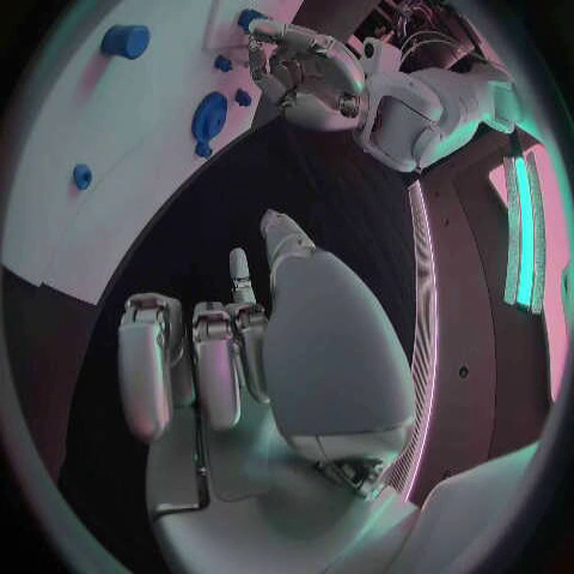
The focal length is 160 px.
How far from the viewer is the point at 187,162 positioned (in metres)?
0.19

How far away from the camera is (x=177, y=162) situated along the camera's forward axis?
0.17 meters

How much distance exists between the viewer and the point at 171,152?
152 mm

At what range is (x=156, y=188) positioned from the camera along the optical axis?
165 mm

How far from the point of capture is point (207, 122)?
0.16 metres

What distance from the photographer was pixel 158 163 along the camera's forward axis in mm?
143
